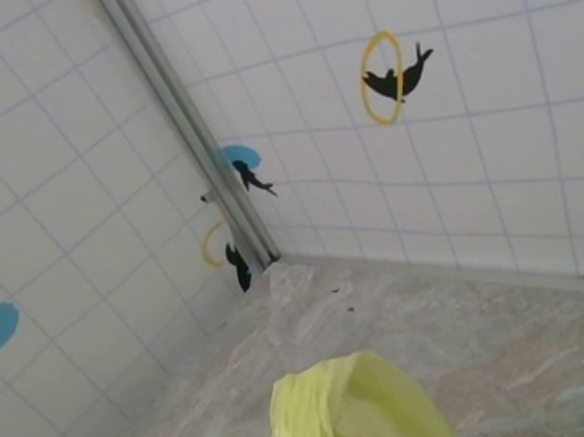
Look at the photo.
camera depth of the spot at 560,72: 54.0 centimeters
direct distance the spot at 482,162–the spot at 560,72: 13.3 centimeters
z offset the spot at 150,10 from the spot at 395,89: 15.5 centimeters
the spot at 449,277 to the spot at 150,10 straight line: 49.8 centimeters
